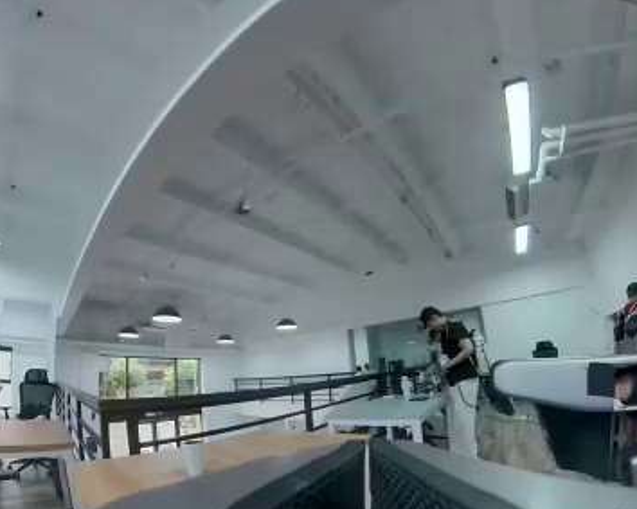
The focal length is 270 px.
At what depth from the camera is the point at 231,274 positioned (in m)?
7.32

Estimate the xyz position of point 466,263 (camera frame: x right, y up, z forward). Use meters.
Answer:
(3.770, -0.147, 6.287)

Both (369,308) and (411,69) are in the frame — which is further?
(369,308)

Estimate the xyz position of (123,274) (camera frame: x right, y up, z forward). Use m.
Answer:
(-4.837, -0.342, 6.187)

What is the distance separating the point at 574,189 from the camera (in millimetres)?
3167

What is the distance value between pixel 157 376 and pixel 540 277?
1073.4cm

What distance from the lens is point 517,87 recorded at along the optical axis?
1650 millimetres

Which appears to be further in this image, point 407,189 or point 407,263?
point 407,263

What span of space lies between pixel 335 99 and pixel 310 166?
139.9cm

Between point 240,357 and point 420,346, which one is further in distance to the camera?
point 240,357

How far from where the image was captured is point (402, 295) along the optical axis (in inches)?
277.87

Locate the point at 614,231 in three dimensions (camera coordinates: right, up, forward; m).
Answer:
(5.216, 0.675, 3.200)

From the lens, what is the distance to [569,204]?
11.653ft

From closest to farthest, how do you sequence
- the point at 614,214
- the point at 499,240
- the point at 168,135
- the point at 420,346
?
the point at 168,135 < the point at 614,214 < the point at 499,240 < the point at 420,346

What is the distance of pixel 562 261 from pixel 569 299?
93.7cm

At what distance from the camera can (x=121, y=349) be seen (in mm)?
6895

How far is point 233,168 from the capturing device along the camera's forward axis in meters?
3.95

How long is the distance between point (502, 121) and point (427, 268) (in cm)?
471.6

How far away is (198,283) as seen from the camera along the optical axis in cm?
734.6

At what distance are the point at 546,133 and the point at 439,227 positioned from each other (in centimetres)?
322.8

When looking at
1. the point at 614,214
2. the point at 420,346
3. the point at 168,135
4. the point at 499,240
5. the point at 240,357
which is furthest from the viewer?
the point at 240,357

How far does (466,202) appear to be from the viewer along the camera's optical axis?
435.8 centimetres

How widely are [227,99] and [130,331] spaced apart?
304.49 inches
